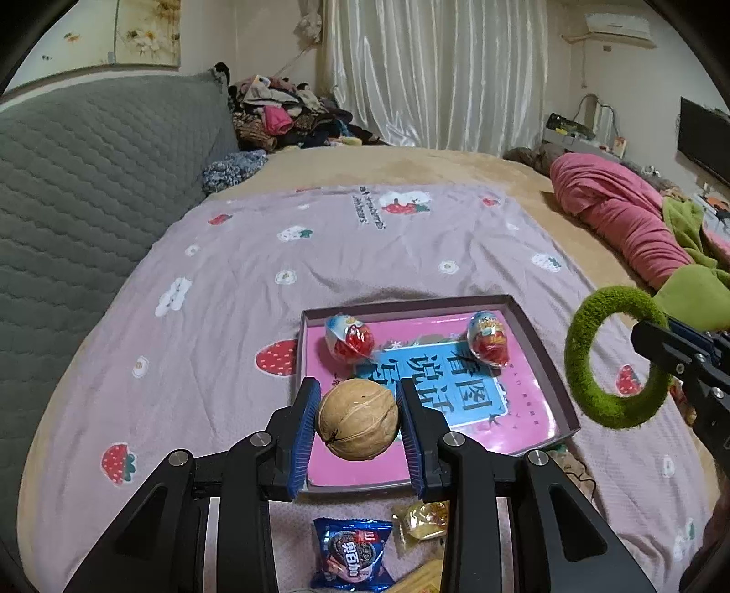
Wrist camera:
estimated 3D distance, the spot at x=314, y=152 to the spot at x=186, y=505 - 1.458 meters
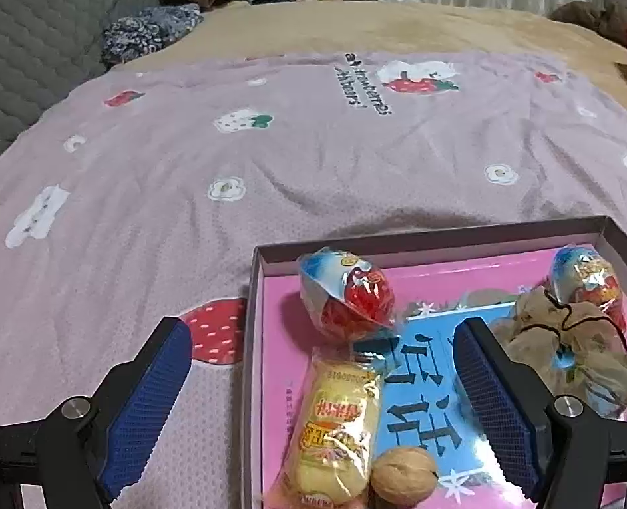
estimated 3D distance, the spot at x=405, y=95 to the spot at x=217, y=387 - 0.456 meters
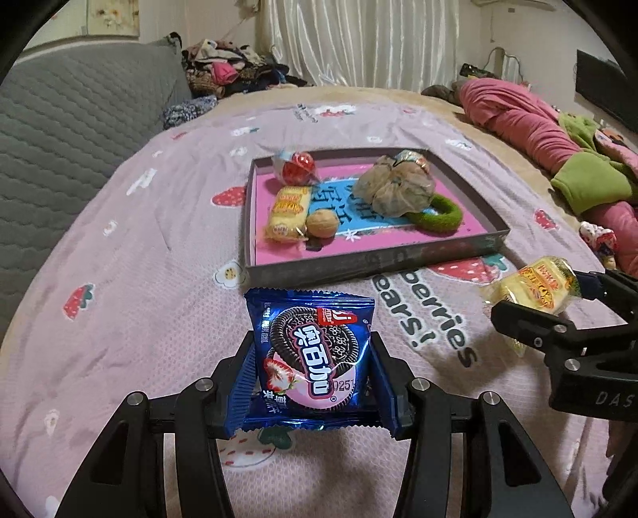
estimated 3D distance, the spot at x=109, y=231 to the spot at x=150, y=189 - 0.119 meters
